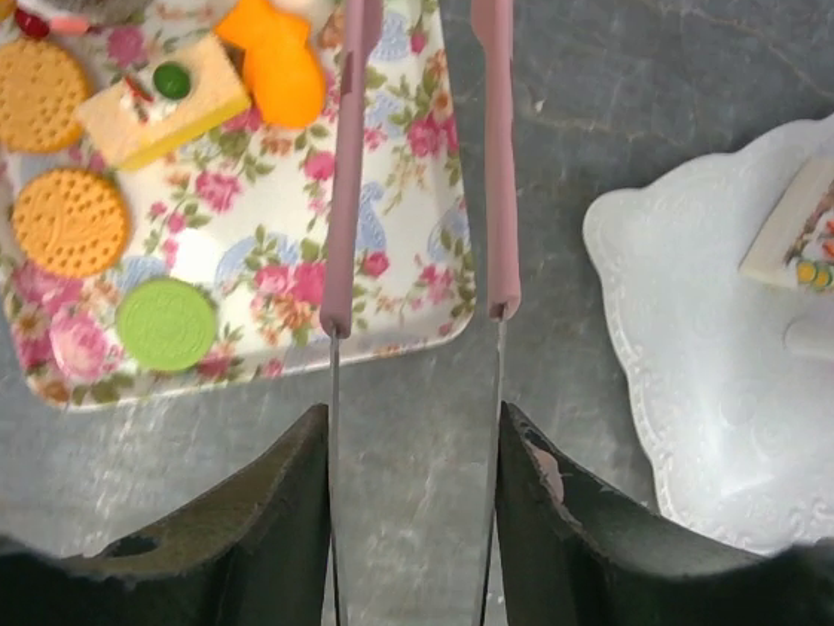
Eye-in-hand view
The sideways direction that takes the gripper toward the floral tray at (229, 201) is left.
Best lateral move for the gripper to clear the yellow biscuit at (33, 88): right.
The sideways direction that takes the gripper toward the cake slice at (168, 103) is left.
The yellow biscuit is the target; the vertical direction the floral tray at (229, 201) needs to travel in the image is up.
the on-screen vertical direction for getting the floral tray at (229, 201) to the cake slice is up
